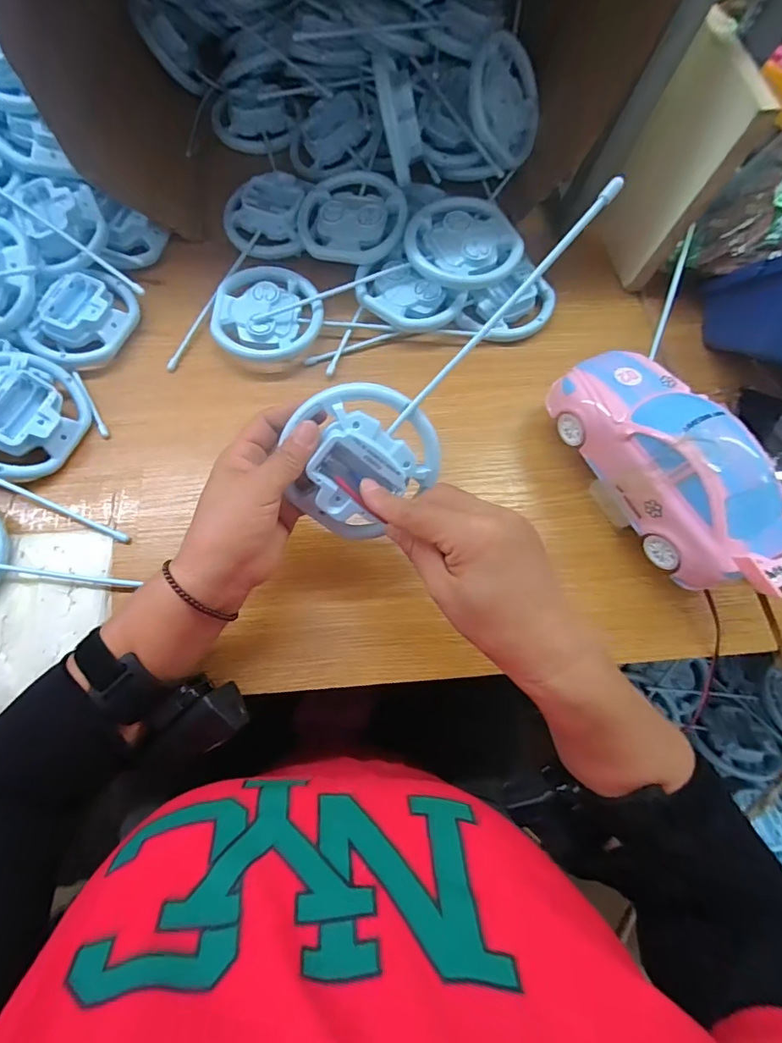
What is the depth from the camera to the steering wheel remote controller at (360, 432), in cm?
27.8
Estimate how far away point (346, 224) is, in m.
0.46
